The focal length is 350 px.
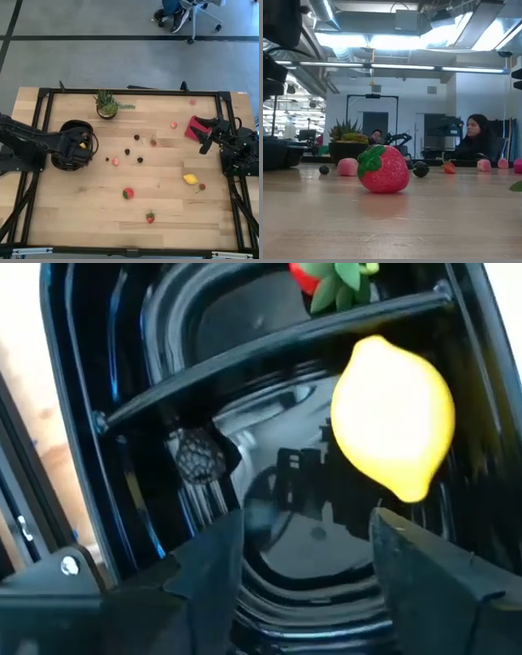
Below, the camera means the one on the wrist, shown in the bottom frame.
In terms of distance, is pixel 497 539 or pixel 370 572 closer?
pixel 497 539

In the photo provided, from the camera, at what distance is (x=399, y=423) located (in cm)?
11.6

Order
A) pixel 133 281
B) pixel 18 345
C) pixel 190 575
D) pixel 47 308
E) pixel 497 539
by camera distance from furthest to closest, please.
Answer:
1. pixel 18 345
2. pixel 133 281
3. pixel 47 308
4. pixel 497 539
5. pixel 190 575

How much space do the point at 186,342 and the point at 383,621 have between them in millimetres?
163

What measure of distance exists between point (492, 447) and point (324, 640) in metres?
0.12

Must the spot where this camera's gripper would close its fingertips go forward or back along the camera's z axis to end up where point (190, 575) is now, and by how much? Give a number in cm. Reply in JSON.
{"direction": "back", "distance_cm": 3.8}

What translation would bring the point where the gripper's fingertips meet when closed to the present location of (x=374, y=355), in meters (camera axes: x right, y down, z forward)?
(0.027, -0.056, 0.010)

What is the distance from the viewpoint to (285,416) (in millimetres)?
168

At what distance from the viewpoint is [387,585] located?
0.09 m

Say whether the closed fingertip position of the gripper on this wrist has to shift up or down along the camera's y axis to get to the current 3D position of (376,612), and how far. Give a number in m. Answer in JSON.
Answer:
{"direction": "down", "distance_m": 0.052}

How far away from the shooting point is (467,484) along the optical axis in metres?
0.13

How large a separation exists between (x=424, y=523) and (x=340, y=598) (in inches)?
2.11

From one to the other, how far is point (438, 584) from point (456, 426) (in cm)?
7.7

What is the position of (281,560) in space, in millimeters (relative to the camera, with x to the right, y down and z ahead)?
(10, 50, 174)

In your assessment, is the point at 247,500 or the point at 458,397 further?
the point at 247,500

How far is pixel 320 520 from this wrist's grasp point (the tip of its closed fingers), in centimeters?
6.2

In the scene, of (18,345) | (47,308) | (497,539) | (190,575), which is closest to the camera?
(190,575)

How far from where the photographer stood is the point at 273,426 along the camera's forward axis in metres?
0.17

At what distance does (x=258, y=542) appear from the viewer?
17.6 cm

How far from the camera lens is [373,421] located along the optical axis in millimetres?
118

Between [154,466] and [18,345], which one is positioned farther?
[18,345]

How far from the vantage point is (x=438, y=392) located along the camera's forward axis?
11.4cm

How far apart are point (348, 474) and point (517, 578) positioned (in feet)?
0.33

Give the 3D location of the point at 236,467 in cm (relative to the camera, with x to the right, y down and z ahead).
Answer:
(-1.2, 0.4, 17.5)

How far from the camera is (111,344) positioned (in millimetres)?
158

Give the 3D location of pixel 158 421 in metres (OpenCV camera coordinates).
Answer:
(-0.047, -0.017, 0.163)

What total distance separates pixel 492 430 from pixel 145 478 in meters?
0.14
